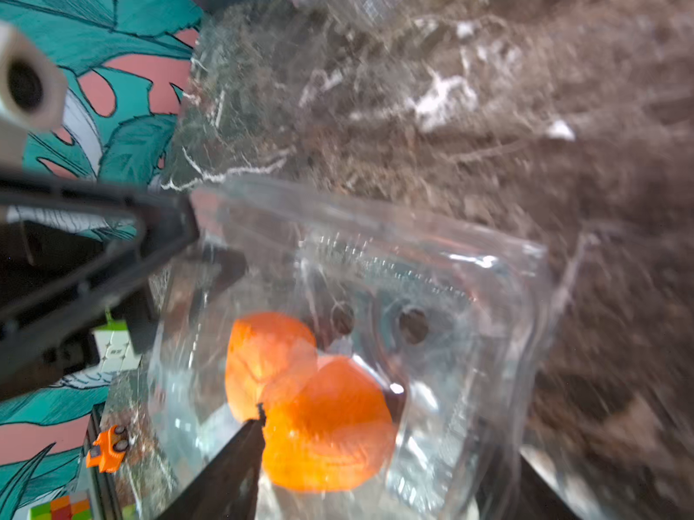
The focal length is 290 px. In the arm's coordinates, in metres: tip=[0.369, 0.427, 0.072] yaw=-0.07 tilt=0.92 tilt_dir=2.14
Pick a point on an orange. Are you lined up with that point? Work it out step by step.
Orange: pixel (329, 428)
Spot straight below the gripper: (434, 406)
Error right in the picture ≈ -0.029 m
Error up in the picture ≈ -0.006 m
Picture right, in the arm's axes = (cos(yaw), sin(yaw)) = (cos(-0.07), sin(-0.07)) = (0.998, -0.070)
Picture up, in the arm's axes = (-sin(yaw), cos(yaw)) = (0.070, 0.998)
Move = error right * picture right + error up * picture up = -0.029 * (0.998, -0.070) + (-0.006) * (0.070, 0.998) = (-0.029, -0.004) m
Target = tip + move = (0.369, 0.427) + (-0.029, -0.004) = (0.340, 0.423) m
Length of the move = sqrt((-0.029)^2 + (-0.004)^2) = 0.029 m
Lined up (within 0.02 m)? 0.029 >= 0.02, so no
